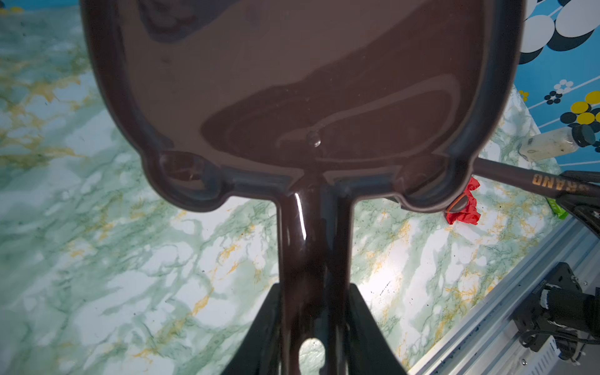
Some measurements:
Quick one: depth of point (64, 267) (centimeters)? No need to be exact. It's about 25 centimeters away.
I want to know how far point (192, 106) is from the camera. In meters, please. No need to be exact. That's 0.08 meters.
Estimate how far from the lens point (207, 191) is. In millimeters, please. Close to 82 millimeters.
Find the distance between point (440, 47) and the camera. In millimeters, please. It's roughly 69 millimeters from the lens.
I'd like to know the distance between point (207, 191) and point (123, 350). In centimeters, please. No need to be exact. Looks like 32 centimeters.
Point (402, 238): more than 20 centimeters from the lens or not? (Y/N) Y.
